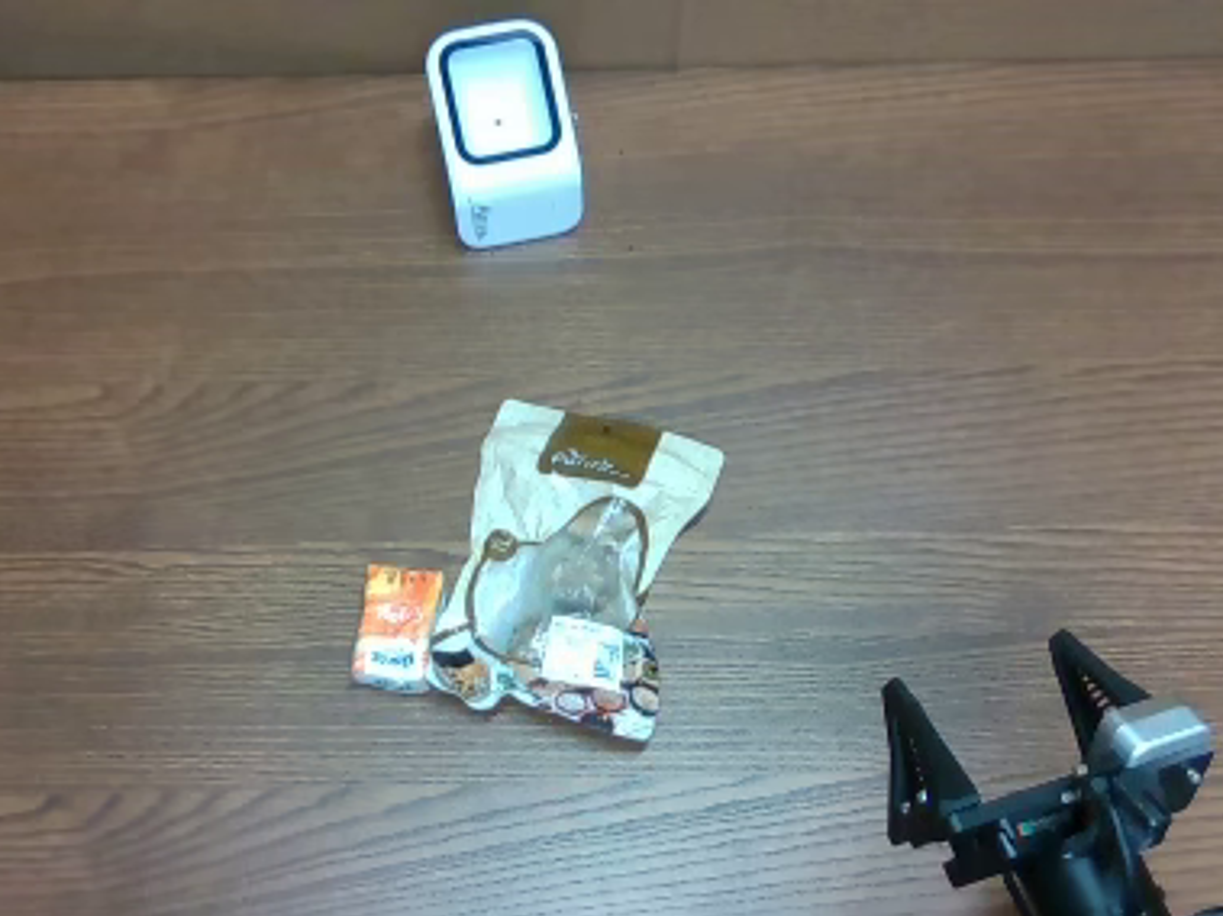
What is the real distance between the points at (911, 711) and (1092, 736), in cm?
11.2
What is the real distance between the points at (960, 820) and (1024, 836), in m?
0.03
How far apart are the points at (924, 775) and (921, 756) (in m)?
0.01
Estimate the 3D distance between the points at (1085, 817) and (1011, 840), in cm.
3.9
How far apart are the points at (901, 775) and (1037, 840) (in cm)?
7.7
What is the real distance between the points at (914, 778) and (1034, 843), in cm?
7.3
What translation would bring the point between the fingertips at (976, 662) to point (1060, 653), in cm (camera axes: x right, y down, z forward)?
4.7, -0.4, 1.2
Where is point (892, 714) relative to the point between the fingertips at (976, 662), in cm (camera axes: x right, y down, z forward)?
-4.5, 2.5, -1.2
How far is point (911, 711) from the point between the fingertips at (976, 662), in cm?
5.6
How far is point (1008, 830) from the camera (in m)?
0.67
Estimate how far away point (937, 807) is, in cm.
67.6
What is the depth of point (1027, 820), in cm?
67.6
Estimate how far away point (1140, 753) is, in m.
0.72
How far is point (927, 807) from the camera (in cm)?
68.5
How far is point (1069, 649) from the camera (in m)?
0.75
